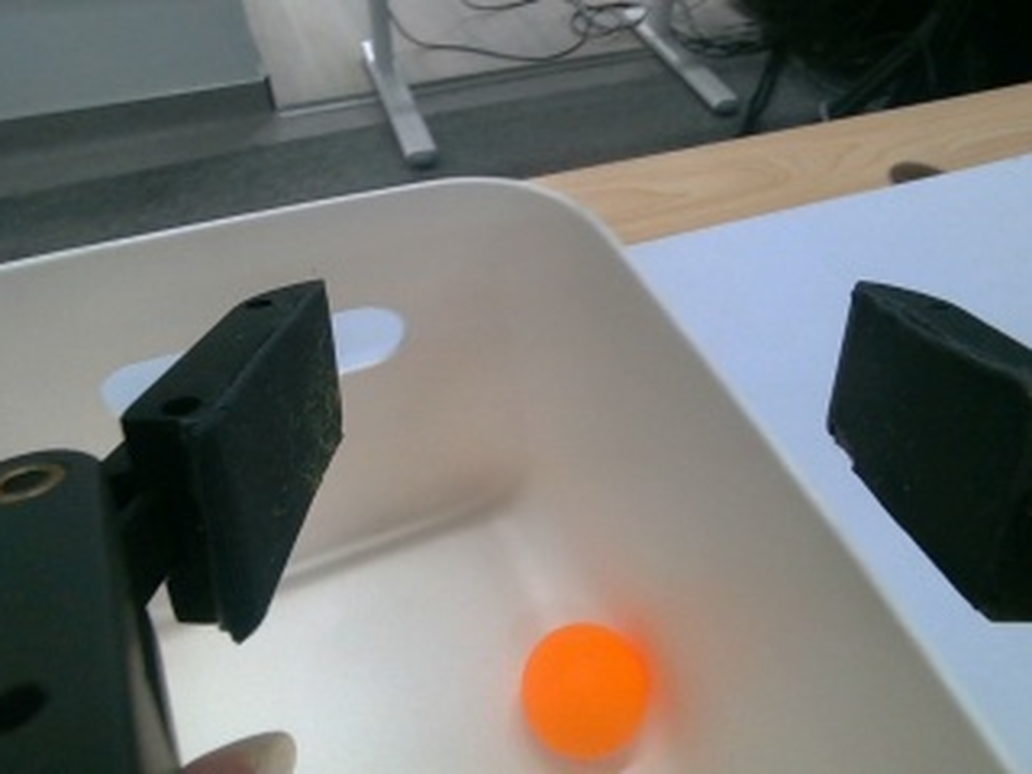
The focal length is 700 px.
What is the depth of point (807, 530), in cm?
13.3
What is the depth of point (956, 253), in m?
0.41
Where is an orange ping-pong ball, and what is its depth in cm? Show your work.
Position in the image: (585, 682)
Edge pixels: (524, 691), (646, 691)
Apparent span = 646 − 524 = 122 px
True span ≈ 4.1 cm
Depth = focal length × true span / apparent span = 700 × 4.1 / 122 = 23.5 cm
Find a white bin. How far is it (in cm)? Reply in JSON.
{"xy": [559, 485], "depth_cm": 24.9}
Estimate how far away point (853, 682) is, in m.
0.13
